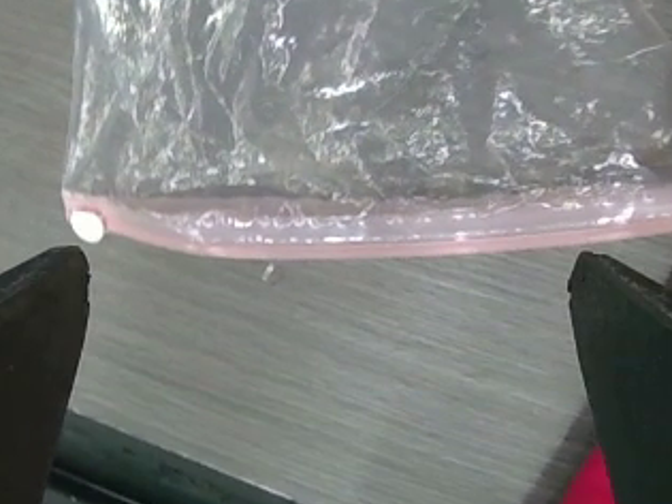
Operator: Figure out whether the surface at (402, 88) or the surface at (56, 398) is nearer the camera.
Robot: surface at (56, 398)
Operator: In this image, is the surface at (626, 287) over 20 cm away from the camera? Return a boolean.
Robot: false
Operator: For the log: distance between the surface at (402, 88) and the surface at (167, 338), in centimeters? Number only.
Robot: 14.9
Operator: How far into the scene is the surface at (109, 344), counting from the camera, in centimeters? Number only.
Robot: 37.6
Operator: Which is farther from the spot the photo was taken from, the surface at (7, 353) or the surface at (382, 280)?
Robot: surface at (382, 280)
